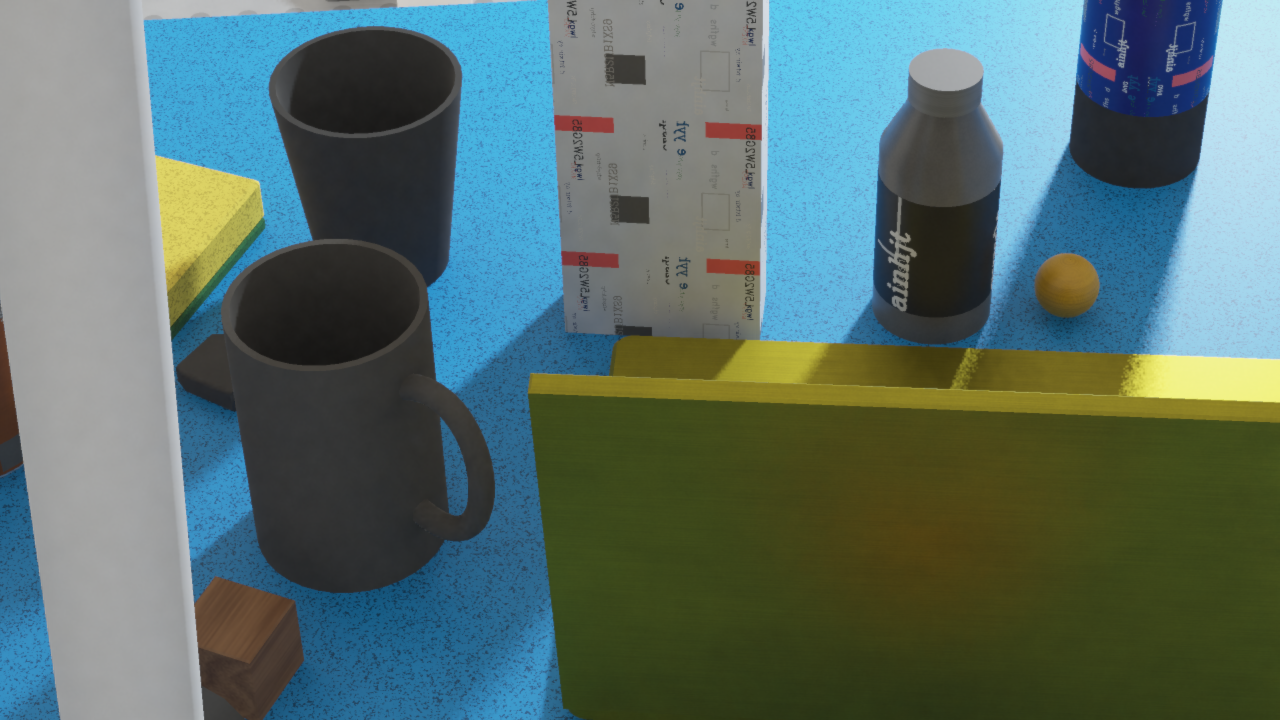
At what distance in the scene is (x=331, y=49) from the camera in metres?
1.15

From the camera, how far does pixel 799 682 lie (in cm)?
94.7

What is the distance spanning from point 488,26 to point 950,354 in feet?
1.10

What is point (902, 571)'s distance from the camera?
0.89 meters

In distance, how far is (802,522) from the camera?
87.1 cm

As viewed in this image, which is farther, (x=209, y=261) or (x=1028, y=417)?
(x=209, y=261)

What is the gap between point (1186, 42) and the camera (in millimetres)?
1163

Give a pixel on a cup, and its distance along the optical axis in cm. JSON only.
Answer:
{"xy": [377, 168], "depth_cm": 110.7}

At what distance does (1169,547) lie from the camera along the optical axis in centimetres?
86.6

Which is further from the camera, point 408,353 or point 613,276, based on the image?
point 613,276

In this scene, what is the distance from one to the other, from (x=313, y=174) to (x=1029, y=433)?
402 millimetres

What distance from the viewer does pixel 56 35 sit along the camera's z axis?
578mm

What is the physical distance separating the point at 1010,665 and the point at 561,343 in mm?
290

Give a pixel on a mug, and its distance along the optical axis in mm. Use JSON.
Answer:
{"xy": [347, 422], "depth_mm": 975}

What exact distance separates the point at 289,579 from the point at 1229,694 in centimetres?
35.9

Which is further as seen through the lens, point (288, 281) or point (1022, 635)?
point (288, 281)

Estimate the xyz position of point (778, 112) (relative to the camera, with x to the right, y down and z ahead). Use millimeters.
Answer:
(65, -117, 1263)

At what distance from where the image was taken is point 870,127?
4.110ft

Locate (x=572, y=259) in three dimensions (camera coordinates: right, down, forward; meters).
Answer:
(-0.028, -0.042, 1.118)
